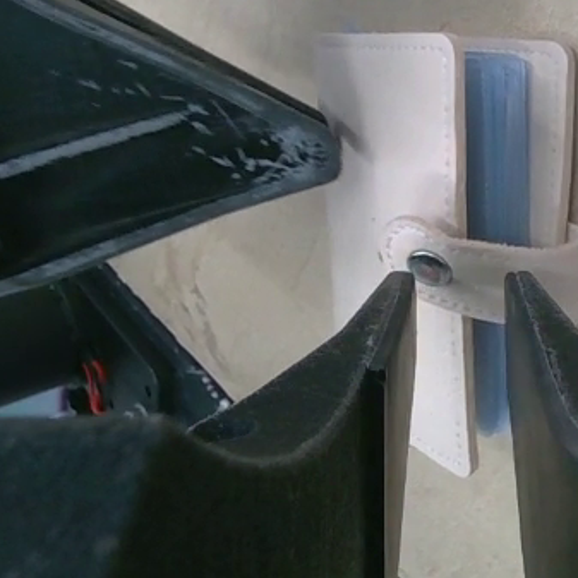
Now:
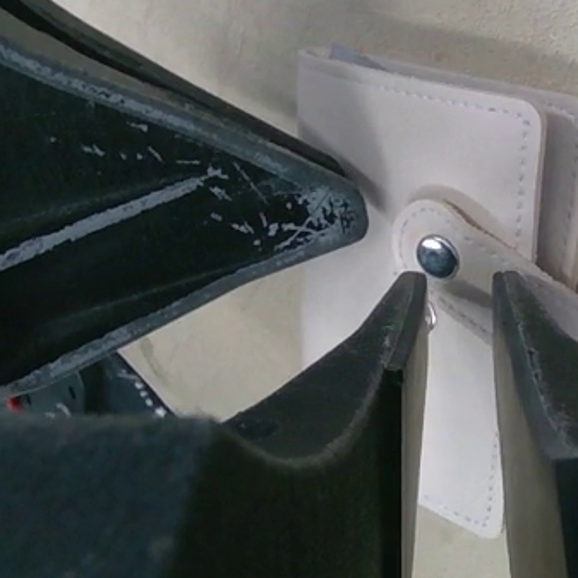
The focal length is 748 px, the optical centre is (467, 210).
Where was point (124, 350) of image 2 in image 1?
[192, 349]
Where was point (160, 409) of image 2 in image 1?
[224, 400]
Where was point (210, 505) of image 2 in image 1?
on the gripper
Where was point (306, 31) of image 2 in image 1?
[334, 22]
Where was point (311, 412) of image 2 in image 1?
on the gripper
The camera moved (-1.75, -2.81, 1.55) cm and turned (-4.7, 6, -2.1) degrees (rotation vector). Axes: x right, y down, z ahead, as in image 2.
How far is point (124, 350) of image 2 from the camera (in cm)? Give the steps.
Match in image 1: (192, 349)
Lens distortion: small
Without the rotation = (192, 349) rotated by (4.7, -6, 2.1) degrees = (99, 279)
Disparity in y = 279 - 350 = -71 px
Pixels from centre = 279 - 210 = 69 px
Depth = (focal length * move down - pixels from centre * move ahead) / disparity = (748 * (-2.81) - 69 * 1.55) / (-71) = (-2101.88 - 106.95) / (-71) = -2208.83 / (-71) = 31.1 cm
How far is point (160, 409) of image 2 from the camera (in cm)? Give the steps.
Match in image 1: (224, 400)
Lens distortion: small
Without the rotation = (224, 400) rotated by (4.7, -6, 2.1) degrees = (133, 332)
Disparity in y = 332 - 409 = -77 px
Pixels from centre = 332 - 210 = 122 px
Depth = (focal length * move down - pixels from centre * move ahead) / disparity = (748 * (-2.81) - 122 * 1.55) / (-77) = (-2101.88 - 189.1) / (-77) = -2290.98 / (-77) = 29.8 cm
